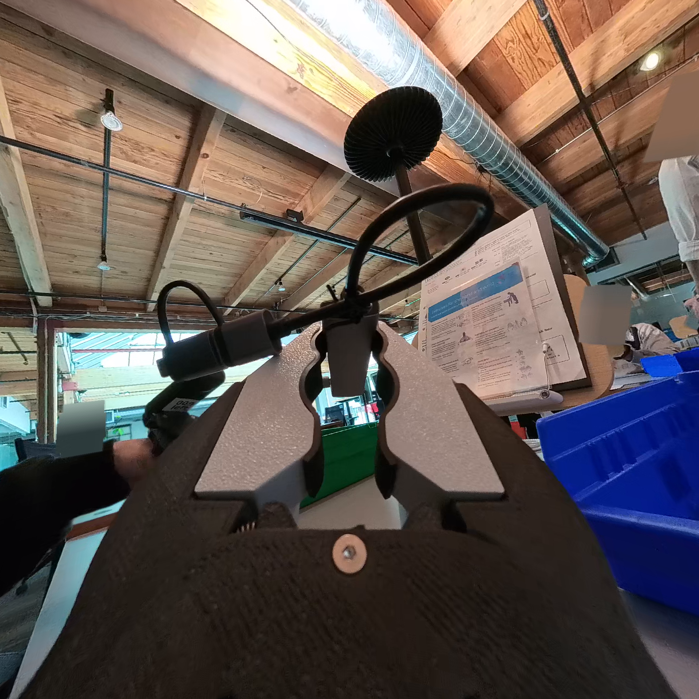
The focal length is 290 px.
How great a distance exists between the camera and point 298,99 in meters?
1.823

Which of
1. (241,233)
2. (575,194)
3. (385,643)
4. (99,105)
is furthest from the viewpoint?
(575,194)

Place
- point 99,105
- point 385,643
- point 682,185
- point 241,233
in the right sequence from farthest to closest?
1. point 241,233
2. point 99,105
3. point 682,185
4. point 385,643

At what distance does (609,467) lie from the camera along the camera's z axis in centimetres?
21.6

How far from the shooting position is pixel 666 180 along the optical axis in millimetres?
875

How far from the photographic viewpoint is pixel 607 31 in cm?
237.5

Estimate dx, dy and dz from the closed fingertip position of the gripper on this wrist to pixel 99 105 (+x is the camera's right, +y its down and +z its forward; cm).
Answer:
(-187.8, -182.5, 205.4)

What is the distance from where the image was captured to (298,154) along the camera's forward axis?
9.668 ft

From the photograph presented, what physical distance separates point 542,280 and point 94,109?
10.845 feet

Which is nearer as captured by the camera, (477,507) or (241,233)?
(477,507)

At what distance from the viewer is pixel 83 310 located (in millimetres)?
4520

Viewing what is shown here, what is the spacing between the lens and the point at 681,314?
16.302 ft

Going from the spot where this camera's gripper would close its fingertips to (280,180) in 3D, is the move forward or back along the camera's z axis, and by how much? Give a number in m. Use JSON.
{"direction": "forward", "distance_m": 3.058}

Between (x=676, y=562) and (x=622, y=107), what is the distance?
498.3 centimetres

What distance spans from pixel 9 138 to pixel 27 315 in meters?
3.099

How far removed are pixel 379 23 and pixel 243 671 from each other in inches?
85.64

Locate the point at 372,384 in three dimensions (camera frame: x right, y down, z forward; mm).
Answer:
(274, 405, 3419)

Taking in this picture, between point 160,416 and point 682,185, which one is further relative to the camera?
point 682,185

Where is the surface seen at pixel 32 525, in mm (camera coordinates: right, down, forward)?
(-319, 177, 295)

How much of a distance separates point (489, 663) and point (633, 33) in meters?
3.982

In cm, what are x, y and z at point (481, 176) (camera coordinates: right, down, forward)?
(133.1, -175.4, 296.5)

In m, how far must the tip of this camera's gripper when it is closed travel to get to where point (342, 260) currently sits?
4.989

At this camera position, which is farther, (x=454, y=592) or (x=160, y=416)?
(x=160, y=416)

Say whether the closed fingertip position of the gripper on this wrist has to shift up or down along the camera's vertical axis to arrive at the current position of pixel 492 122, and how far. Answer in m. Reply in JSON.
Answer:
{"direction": "up", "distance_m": 1.715}

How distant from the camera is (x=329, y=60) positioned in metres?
1.748

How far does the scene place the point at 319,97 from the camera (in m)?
1.953

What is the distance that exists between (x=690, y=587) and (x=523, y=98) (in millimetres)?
3978
